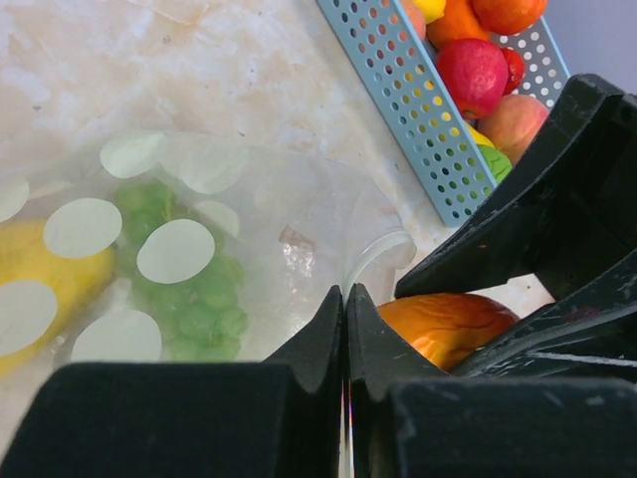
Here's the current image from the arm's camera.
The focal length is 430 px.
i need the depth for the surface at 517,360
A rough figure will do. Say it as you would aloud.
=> Six inches.
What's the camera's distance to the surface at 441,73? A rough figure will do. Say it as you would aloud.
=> Sixteen inches.
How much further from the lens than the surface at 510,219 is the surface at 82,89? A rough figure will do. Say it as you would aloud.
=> Four inches.
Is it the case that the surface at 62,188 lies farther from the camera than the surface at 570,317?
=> Yes.
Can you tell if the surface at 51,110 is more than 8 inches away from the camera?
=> Yes.
